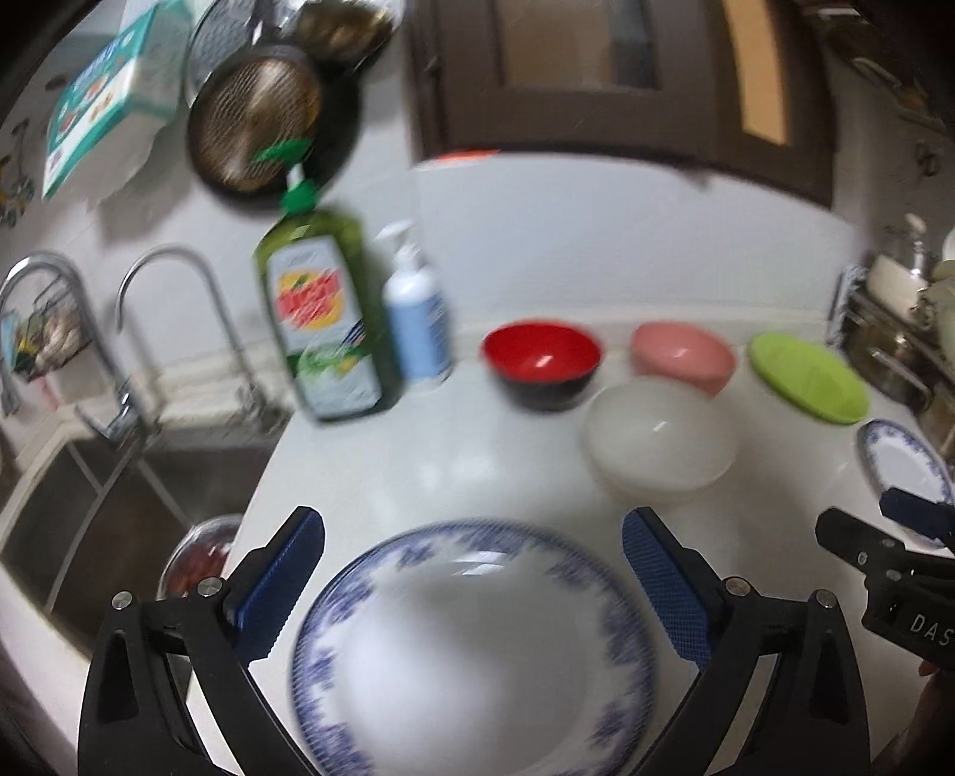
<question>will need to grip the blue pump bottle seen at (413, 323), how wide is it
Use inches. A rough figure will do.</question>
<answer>2in</answer>
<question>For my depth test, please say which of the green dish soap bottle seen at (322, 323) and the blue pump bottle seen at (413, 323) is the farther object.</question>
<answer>the blue pump bottle</answer>
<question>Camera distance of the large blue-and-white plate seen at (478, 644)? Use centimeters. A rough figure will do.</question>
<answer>18cm</answer>
